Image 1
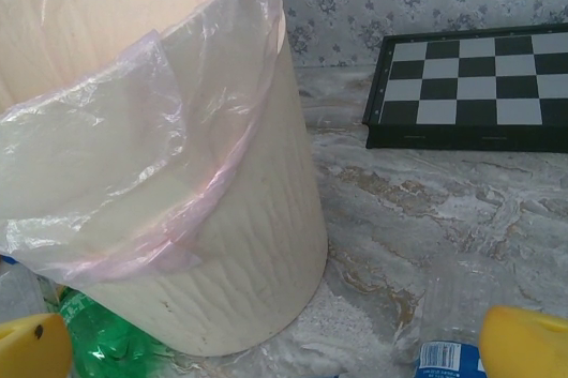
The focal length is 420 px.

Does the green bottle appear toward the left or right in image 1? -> left
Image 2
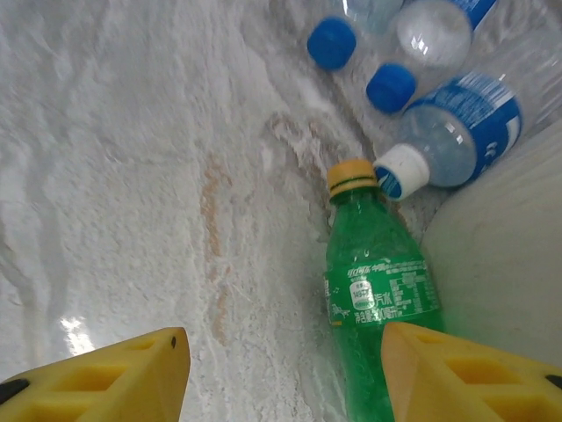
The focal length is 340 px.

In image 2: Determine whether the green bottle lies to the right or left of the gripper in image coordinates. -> right
